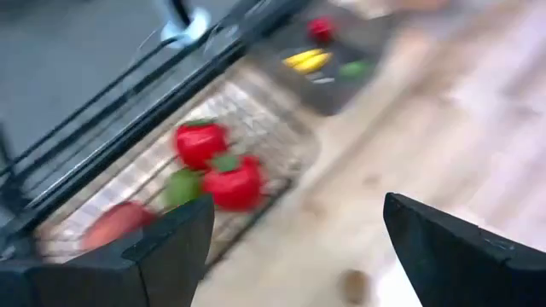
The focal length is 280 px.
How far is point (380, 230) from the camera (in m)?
0.305
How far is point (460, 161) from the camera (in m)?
0.321
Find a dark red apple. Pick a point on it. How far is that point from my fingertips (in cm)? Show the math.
Where the fingertips would meet: pixel (301, 204), depth ≈ 11.0 cm
Dark red apple: pixel (128, 217), depth ≈ 29.8 cm
Forward = object depth − fingertip depth = 29.8 − 11.0 = 18.8 cm
Right of the fingertips ≈ -17.0 cm
Down from the fingertips ≈ 4.7 cm
Distance = √(forward² + right² + down²) = √(18.8² + (-17.0)² + 4.7²) = 25.8 cm
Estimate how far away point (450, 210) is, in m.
0.301
